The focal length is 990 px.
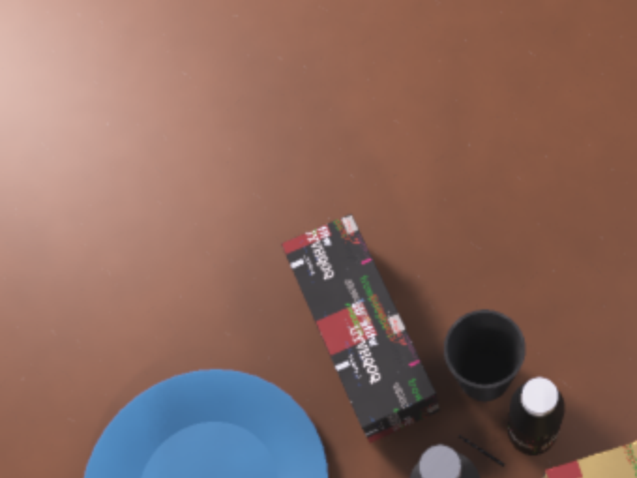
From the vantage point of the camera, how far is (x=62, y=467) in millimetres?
995

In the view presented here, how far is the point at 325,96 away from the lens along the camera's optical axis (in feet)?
3.674

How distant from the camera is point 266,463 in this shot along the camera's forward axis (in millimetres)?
959

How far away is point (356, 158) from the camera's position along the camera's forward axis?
1.083 metres

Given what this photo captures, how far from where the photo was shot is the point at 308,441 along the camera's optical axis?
0.950 meters

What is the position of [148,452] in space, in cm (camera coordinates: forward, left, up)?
(98.2, 16.2, -20.8)

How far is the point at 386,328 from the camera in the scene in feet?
3.042

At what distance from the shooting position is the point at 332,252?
0.968 meters

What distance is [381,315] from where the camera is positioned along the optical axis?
0.933m

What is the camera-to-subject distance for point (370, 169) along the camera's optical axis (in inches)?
42.31
